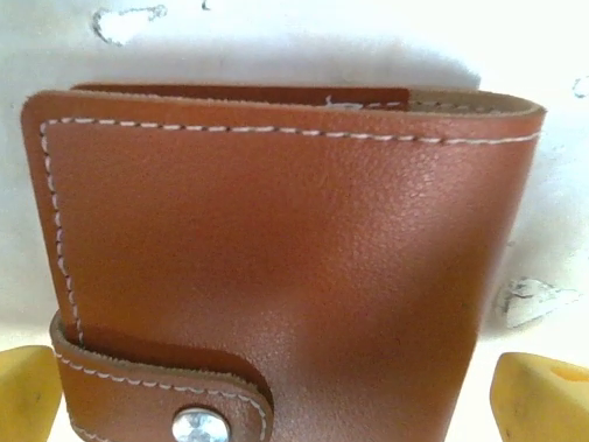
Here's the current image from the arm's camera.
**Question:** Measure the spot at pixel (425, 200) to the spot at pixel (539, 202), straight line. [cm]
**Answer:** approx. 3.9 cm

**Question:** Need depth of the spot at pixel (411, 260) from the camera. [cm]
**Answer:** approx. 6.8 cm

**Question:** Is the spot at pixel (200, 84) more than 6 cm from where the picture was taken?
**Answer:** yes

**Question:** Depth reading at the spot at pixel (35, 162)? [cm]
**Answer:** approx. 6.4 cm

**Question:** Let me know the depth of the spot at pixel (495, 193). [cm]
**Answer:** approx. 6.5 cm

**Question:** What is the distance between the spot at pixel (200, 84) and the spot at pixel (350, 265), measured point to point? [cm]
**Answer:** approx. 3.9 cm

**Question:** I'd like to know which is nearer the camera: the spot at pixel (539, 202) or the spot at pixel (425, 200).
**Answer:** the spot at pixel (425, 200)

